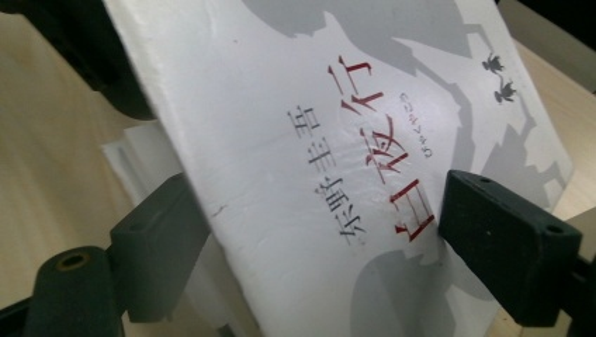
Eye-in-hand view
[INFO] lens-to-spot at column 554, row 155 distance (m): 0.136
[INFO] the spot at column 399, row 117 depth estimate (m): 0.088
[INFO] nearest to cam (the spot at column 589, row 160|the spot at column 325, row 250): spot at column 325, row 250
[INFO] depth reading for the spot at column 565, row 207 (m): 0.218
[INFO] depth at the spot at column 262, row 289 (m): 0.073
